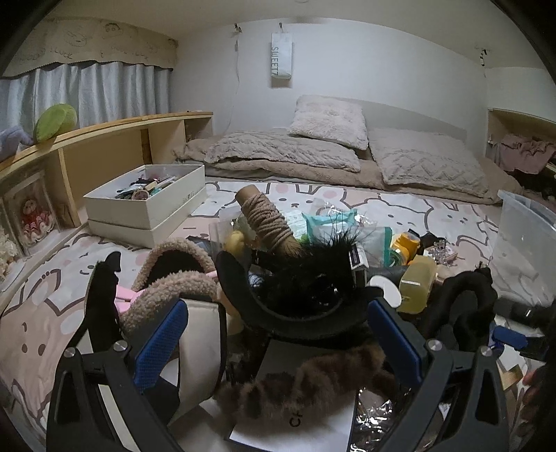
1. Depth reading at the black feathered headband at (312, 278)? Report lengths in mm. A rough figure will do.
252
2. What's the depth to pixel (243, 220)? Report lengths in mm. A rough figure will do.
348
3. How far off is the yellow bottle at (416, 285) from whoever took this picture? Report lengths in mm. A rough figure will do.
219
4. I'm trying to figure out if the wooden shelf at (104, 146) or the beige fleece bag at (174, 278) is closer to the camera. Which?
beige fleece bag
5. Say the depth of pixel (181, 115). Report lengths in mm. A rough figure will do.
857
